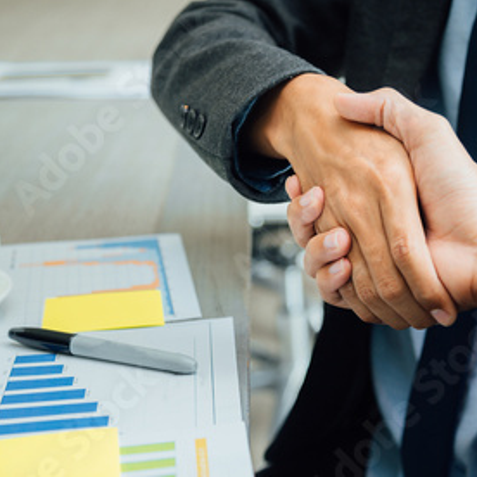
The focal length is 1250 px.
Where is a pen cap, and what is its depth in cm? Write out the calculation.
Position in the image: (42, 339)
Edge pixels: (9, 332), (68, 343)
Size in the image = sqrt((68 - 9)**2 + (343 - 332)**2) = 60 px
True size ~ 3.9 cm
Distance from the camera = focal length * true size / size in the image = 1250 * 3.9 / 60 = 81.2 cm
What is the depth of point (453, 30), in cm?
106.0
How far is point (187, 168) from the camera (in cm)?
115.0
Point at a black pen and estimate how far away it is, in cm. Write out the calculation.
Position in the image: (102, 349)
Edge pixels: (9, 334), (194, 367)
Size in the image = sqrt((194 - 9)**2 + (367 - 334)**2) = 188 px
True size ~ 12.0 cm
Distance from the camera = focal length * true size / size in the image = 1250 * 12.0 / 188 = 79.8 cm
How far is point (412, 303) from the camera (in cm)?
84.1
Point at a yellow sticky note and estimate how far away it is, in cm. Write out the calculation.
Position in the image: (104, 311)
Edge pixels: (44, 315), (161, 306)
Size in the image = sqrt((161 - 44)**2 + (315 - 306)**2) = 117 px
True size ~ 8.1 cm
Distance from the camera = focal length * true size / size in the image = 1250 * 8.1 / 117 = 86.5 cm
